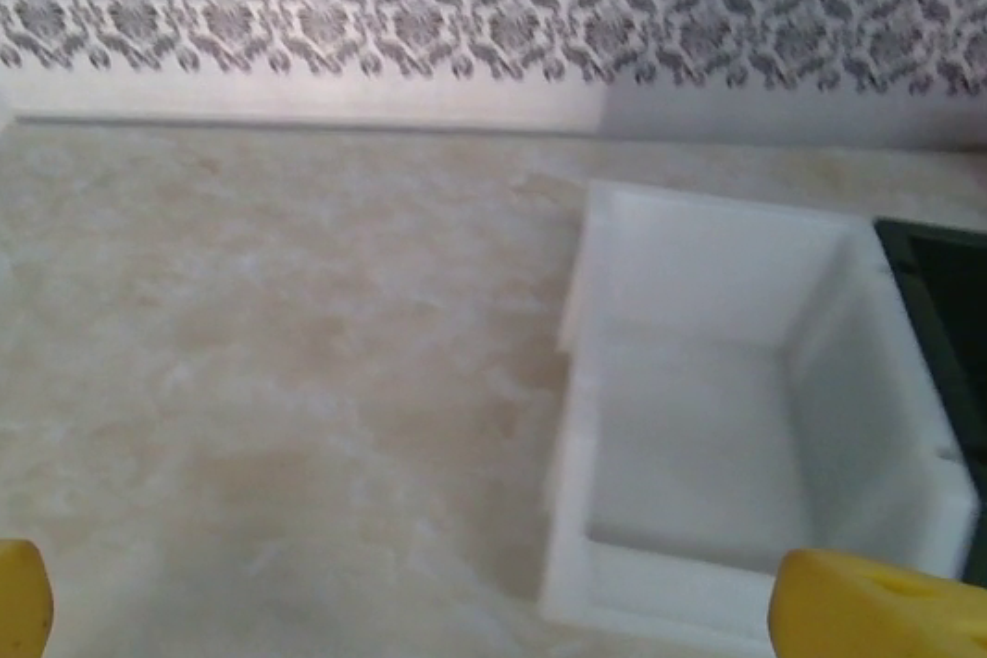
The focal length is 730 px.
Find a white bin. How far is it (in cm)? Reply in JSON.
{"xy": [749, 404], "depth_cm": 33.5}
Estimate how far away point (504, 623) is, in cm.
26.8
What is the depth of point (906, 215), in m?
0.440
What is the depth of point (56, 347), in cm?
35.9
